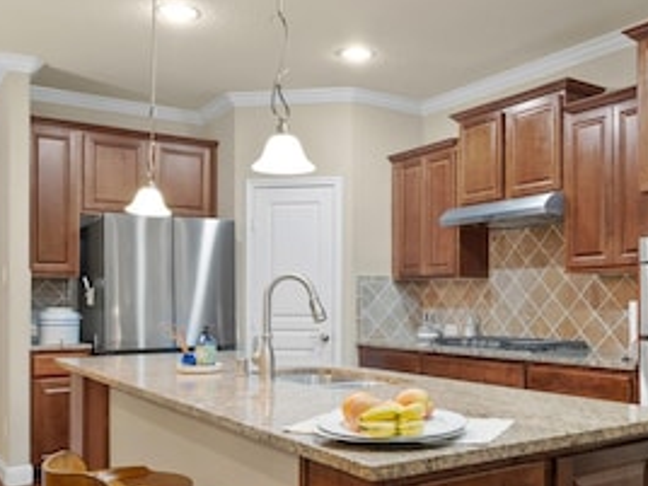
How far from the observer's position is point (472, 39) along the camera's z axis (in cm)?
450

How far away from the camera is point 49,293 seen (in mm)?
5575

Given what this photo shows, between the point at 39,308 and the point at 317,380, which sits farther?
the point at 39,308

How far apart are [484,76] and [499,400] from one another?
3488mm

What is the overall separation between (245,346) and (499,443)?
4.15 metres

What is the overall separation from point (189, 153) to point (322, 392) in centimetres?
368

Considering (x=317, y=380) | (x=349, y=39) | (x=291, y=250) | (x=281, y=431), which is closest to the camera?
(x=281, y=431)

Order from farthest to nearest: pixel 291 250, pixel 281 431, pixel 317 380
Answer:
pixel 291 250, pixel 317 380, pixel 281 431

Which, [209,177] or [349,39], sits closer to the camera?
[349,39]

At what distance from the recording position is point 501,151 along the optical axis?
178 inches

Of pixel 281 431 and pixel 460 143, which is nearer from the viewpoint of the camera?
pixel 281 431

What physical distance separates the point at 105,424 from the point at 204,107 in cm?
318

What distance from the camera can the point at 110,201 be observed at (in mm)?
5433

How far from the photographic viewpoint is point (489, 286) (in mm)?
5048

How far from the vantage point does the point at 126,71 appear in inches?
205

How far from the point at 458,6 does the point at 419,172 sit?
148 cm

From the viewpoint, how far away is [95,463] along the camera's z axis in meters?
3.53

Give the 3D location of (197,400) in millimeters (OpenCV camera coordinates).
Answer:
(-362, 459, 2169)

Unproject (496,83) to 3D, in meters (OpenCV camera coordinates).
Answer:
(1.18, -1.06, 5.17)

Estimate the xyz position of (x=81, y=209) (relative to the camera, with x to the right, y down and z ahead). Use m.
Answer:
(-1.63, -0.20, 5.33)

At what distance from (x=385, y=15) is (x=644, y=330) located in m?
2.14

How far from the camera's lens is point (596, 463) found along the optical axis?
1.66 metres

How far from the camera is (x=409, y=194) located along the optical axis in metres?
5.37
